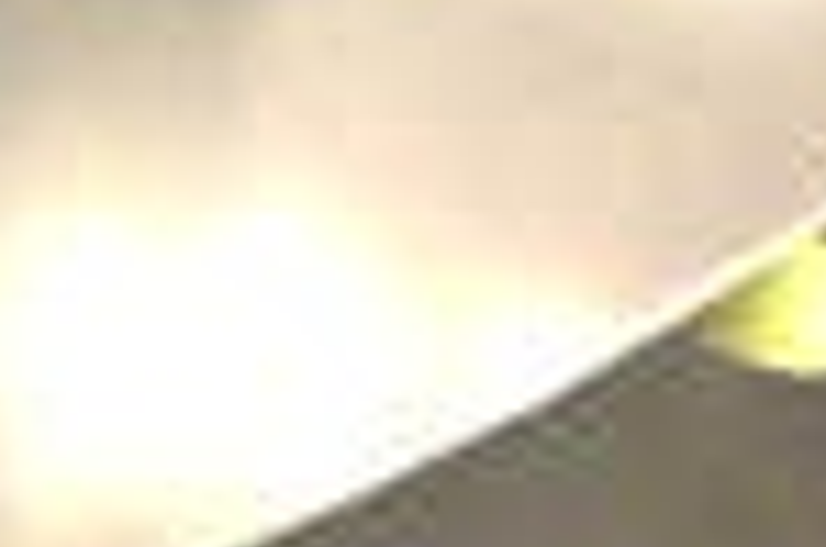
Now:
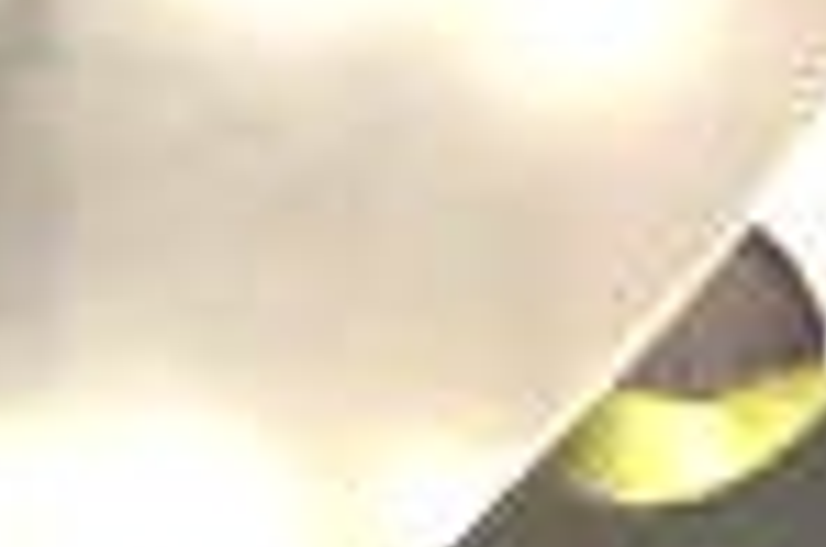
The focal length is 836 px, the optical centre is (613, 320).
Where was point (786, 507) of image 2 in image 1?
out of view
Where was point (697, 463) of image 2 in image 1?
out of view
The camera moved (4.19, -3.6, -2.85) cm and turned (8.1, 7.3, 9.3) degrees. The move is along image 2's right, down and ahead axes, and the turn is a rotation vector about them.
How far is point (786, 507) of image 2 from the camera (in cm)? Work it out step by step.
Match in image 1: out of view, so can't triangulate
Estimated depth ≈ 156.4 cm
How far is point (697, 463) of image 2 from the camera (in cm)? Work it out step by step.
Match in image 1: out of view, so can't triangulate
Estimated depth ≈ 64.9 cm
